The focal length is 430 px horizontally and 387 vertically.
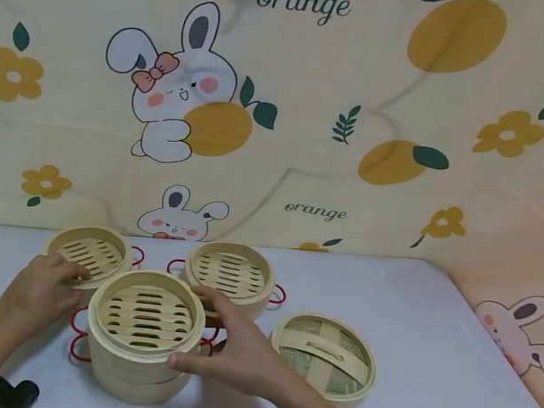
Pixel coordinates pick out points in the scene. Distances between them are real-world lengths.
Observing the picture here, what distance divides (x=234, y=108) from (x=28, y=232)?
41.1 centimetres

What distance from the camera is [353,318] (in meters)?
0.66

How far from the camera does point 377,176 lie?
646 millimetres

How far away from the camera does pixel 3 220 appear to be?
2.025 feet

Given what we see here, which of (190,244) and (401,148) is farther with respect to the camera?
(190,244)

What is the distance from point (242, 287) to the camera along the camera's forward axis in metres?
0.62

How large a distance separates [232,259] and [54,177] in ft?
0.98

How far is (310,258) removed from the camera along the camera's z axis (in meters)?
0.76

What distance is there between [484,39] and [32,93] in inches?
19.39

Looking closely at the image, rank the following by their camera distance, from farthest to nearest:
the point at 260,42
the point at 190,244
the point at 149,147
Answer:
the point at 190,244
the point at 149,147
the point at 260,42

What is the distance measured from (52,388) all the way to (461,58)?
614 millimetres

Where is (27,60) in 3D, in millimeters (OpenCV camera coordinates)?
(-257, -171, 407)

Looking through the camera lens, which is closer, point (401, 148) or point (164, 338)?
point (164, 338)

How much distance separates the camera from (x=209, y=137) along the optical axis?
54.6 centimetres

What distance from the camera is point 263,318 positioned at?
2.051 feet

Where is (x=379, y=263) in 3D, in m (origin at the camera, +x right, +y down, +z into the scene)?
(0.175, 0.112, 0.794)

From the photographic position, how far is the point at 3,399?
15.99 inches

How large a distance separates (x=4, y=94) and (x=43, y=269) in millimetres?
234

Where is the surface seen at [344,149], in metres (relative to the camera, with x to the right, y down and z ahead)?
(0.092, -0.081, 0.601)

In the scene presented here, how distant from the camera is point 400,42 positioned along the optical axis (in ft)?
1.63

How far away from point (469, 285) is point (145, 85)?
0.61 m

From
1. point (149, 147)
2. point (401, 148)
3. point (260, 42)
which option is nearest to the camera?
point (260, 42)
